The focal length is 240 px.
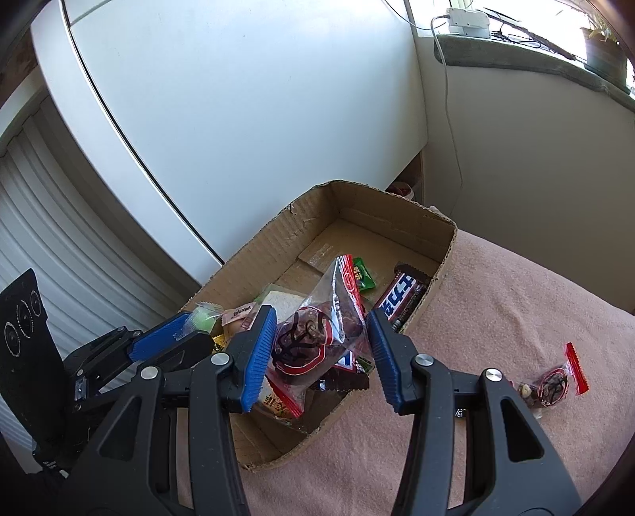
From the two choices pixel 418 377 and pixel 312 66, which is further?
pixel 312 66

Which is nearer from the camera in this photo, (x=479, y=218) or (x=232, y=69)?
(x=232, y=69)

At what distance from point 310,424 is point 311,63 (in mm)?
410

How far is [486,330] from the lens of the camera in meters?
0.173

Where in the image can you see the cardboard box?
(445,253)

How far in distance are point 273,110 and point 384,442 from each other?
0.365 metres

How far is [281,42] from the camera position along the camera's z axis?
222 mm

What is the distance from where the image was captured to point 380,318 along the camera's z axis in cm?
10.1

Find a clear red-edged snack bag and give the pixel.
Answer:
(318, 330)

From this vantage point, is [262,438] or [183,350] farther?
[262,438]

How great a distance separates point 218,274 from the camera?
0.233 m

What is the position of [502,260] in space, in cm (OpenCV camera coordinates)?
(19.4, 1.1, 20.6)

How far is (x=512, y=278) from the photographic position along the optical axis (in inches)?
7.47

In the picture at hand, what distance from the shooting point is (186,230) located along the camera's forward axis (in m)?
0.243

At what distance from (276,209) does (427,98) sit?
50.4cm

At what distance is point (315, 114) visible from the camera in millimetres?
314

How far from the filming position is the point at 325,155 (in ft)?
1.182

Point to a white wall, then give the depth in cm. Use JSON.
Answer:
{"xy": [258, 99], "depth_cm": 24.5}

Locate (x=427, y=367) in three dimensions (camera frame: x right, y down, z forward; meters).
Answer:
(0.037, 0.039, 0.070)

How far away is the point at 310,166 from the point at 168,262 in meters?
0.286
